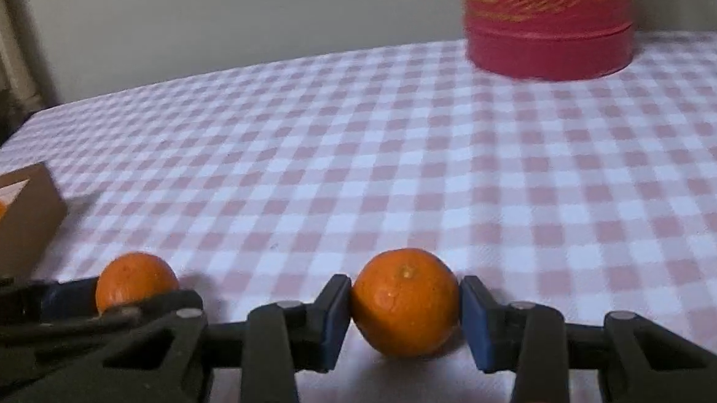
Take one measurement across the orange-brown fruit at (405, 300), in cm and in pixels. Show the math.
Real size ≈ 3.3 cm
Endpoints: (405, 248), (405, 356)
Size in pixels = 356 - 248 = 108 px
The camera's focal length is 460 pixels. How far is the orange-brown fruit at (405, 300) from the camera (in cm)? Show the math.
Depth = focal length × real size / size in pixels = 460 × 3.3 / 108 = 14.1 cm
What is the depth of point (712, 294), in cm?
15.2
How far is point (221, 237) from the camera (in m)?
0.24
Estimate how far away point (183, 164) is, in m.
0.32
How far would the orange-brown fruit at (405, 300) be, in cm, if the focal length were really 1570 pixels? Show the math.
Depth = focal length × real size / size in pixels = 1570 × 3.3 / 108 = 48.0 cm
